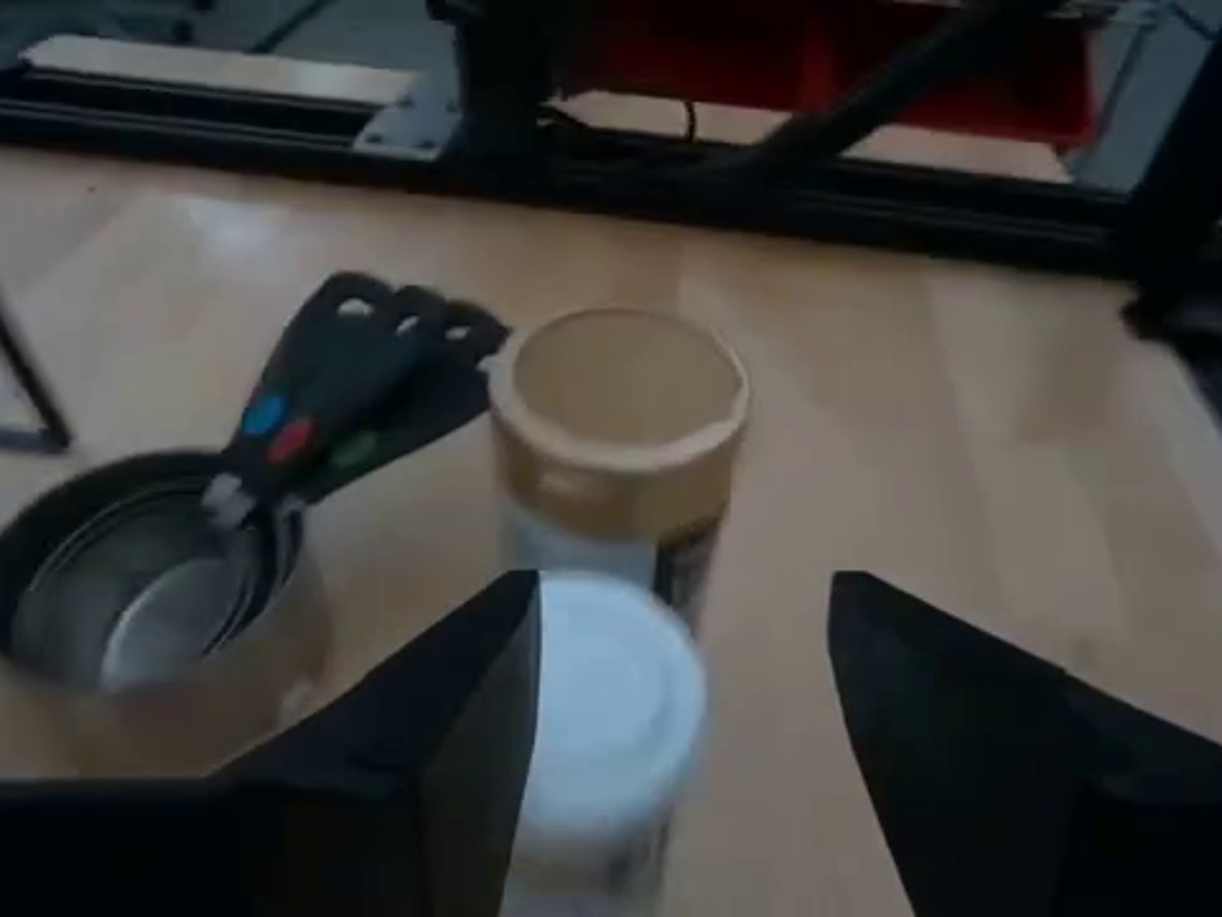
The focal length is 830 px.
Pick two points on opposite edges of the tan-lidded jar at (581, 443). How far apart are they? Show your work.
True size ≈ 5.4 cm
Endpoints: (494, 420), (733, 484)
Apparent size = sqrt((733 - 494)^2 + (484 - 420)^2) = 247 px
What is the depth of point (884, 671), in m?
0.088
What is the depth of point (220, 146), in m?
0.479
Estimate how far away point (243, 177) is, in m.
0.480
